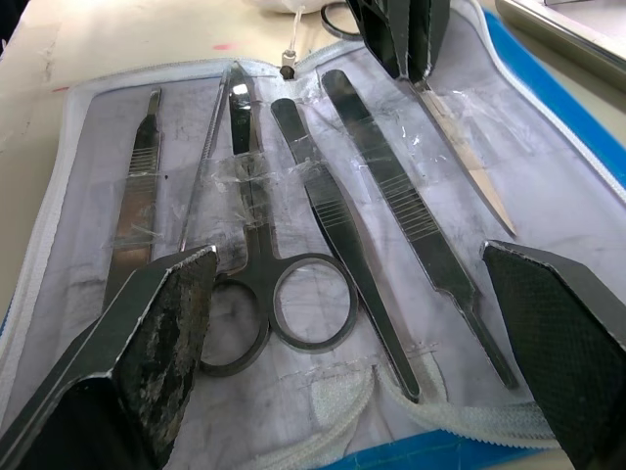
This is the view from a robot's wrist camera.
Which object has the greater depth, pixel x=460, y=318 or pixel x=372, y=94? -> pixel x=372, y=94
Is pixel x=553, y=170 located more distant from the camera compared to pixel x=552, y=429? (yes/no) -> yes
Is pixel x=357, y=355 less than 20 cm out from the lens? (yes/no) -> yes
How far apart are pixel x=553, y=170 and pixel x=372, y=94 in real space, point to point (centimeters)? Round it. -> 7 cm
